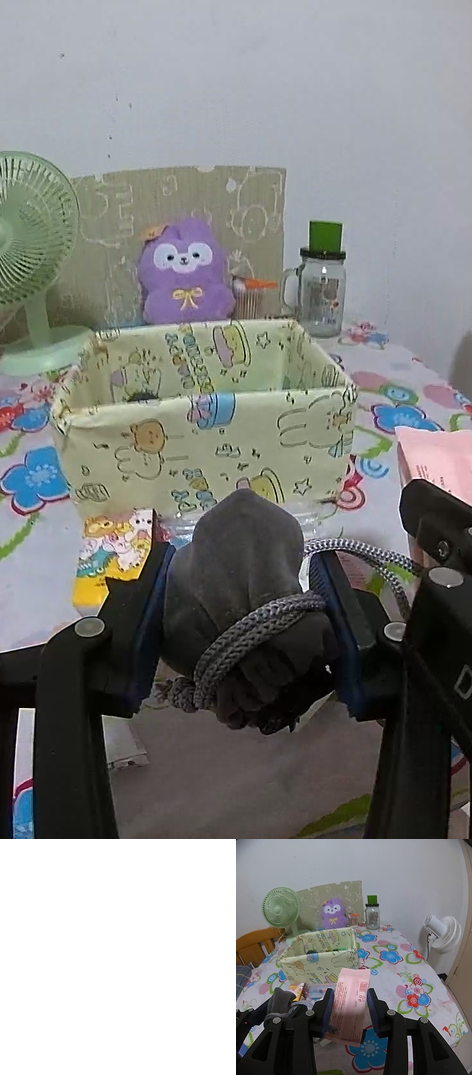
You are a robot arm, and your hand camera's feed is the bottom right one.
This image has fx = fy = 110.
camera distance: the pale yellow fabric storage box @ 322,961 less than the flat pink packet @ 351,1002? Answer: No
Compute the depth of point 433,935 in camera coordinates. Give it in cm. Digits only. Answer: 60.0
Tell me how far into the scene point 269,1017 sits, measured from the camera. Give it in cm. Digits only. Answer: 7.7
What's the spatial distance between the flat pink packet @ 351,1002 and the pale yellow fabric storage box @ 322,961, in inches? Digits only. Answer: 5.7
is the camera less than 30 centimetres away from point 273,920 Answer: No
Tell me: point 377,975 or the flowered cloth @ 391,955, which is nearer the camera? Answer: point 377,975
